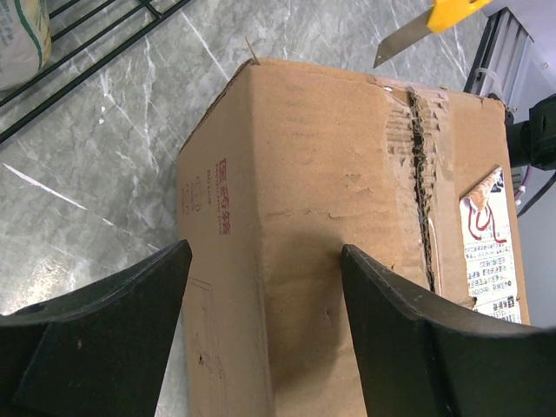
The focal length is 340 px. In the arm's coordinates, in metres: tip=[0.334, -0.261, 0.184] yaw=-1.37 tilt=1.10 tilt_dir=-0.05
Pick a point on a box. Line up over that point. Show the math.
Box: pixel (296, 165)
Spot straight below the gripper: (263, 251)
Error right in the image ≈ 0.008 m
Error up in the image ≈ 0.036 m
Image right, in the arm's axes = (cos(yaw), sin(yaw)) = (cos(-1.37), sin(-1.37)) = (0.199, -0.980)
Image up, in the arm's axes = (-sin(yaw), cos(yaw)) = (0.980, 0.199)
Move = error right × image right + error up × image up = 0.008 × (0.199, -0.980) + 0.036 × (0.980, 0.199) = (0.037, -0.001) m
Goal = tip + move = (0.334, -0.261) + (0.037, -0.001) = (0.371, -0.262) m
Distance to move = √(0.037² + (-0.001)²) = 0.037 m
Lined up already (within 0.02 m)? 0.037 ≥ 0.02, so no
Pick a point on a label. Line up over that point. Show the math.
Label: pixel (487, 234)
Spot straight below the gripper: (263, 251)
Error right in the image ≈ 0.142 m
Error up in the image ≈ 0.014 m
Image right, in the arm's axes = (cos(yaw), sin(yaw)) = (cos(-1.37), sin(-1.37)) = (0.199, -0.980)
Image up, in the arm's axes = (-sin(yaw), cos(yaw)) = (0.980, 0.199)
Move = error right × image right + error up × image up = 0.142 × (0.199, -0.980) + 0.014 × (0.980, 0.199) = (0.042, -0.136) m
Goal = tip + move = (0.334, -0.261) + (0.042, -0.136) = (0.376, -0.397) m
Distance to move = √(0.042² + (-0.136)²) = 0.142 m
Lined up already (within 0.02 m)? 0.142 ≥ 0.02, so no
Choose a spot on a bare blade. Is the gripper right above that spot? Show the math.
Bare blade: pixel (398, 41)
Spot straight below the gripper: (263, 251)
Error right in the image ≈ 0.059 m
Error up in the image ≈ 0.104 m
Image right, in the arm's axes = (cos(yaw), sin(yaw)) = (cos(-1.37), sin(-1.37)) = (0.199, -0.980)
Image up, in the arm's axes = (-sin(yaw), cos(yaw)) = (0.980, 0.199)
Move = error right × image right + error up × image up = 0.059 × (0.199, -0.980) + 0.104 × (0.980, 0.199) = (0.114, -0.037) m
Goal = tip + move = (0.334, -0.261) + (0.114, -0.037) = (0.448, -0.298) m
Distance to move = √(0.114² + (-0.037)²) = 0.120 m
Lined up (within 0.02 m)? 0.120 ≥ 0.02, so no
